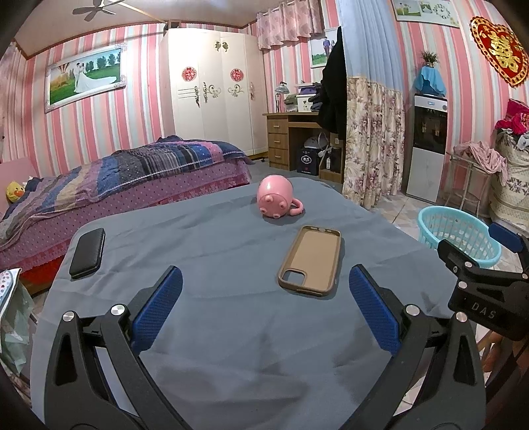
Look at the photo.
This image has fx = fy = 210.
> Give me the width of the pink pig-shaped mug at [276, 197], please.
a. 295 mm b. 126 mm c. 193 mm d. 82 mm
d
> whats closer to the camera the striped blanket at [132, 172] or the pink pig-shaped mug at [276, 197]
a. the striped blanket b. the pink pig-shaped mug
b
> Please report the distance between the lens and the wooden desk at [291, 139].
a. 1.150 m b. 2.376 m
b
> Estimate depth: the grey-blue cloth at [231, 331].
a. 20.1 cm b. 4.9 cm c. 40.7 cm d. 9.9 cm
a
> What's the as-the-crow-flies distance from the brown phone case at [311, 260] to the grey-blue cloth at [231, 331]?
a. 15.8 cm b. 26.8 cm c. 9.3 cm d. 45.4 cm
a
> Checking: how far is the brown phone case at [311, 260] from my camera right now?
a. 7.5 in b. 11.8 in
b
